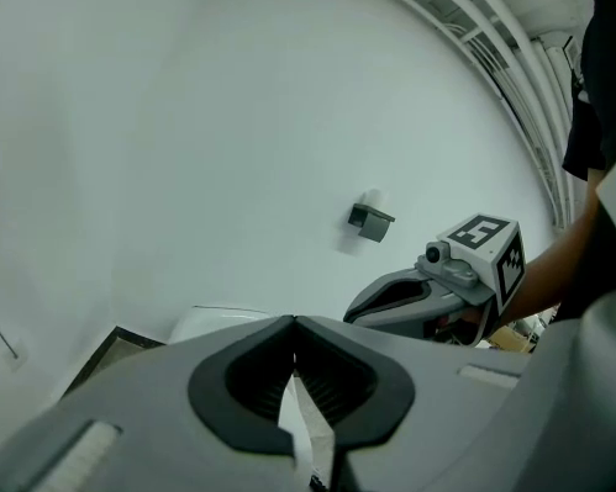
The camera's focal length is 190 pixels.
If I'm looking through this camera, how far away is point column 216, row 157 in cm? 67 centimetres.
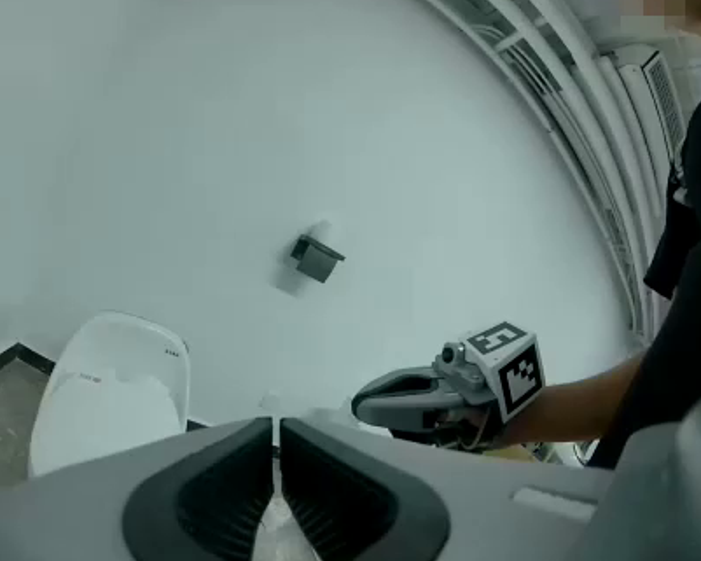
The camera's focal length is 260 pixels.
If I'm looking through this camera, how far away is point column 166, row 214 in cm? 84 centimetres.
